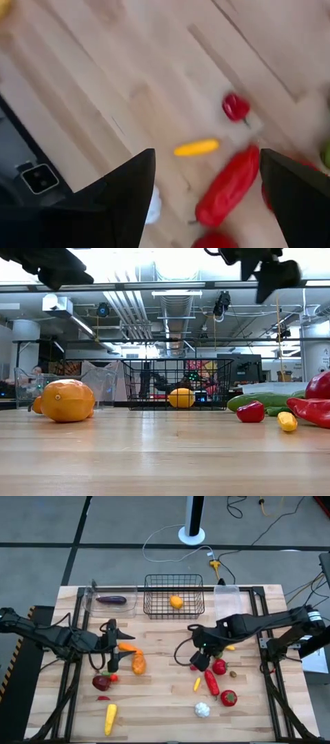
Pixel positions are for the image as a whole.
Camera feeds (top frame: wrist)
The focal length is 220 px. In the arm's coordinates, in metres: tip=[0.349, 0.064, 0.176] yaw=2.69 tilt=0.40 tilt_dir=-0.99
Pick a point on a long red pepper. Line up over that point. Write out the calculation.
Long red pepper: pixel (228, 186)
Going straight down, the gripper lands at: (250, 116)
Gap right in the image ≈ -0.019 m
Gap up in the image ≈ -0.082 m
Image right, in the arm's axes = (cos(yaw), sin(yaw)) = (cos(2.69), sin(2.69)) = (-0.900, 0.436)
Image up, in the arm's axes = (-sin(yaw), cos(yaw)) = (-0.436, -0.900)
Move = gap right * image right + gap up * image up = -0.019 * (-0.900, 0.436) + (-0.082) * (-0.436, -0.900) = (0.053, 0.066) m
Goal = tip + move = (0.349, 0.064) + (0.053, 0.066) = (0.402, 0.130) m
Length of the move = sqrt(0.053^2 + 0.066^2) = 0.085 m
Lined up before the move (within 0.02 m)? 0.085 >= 0.02, so no
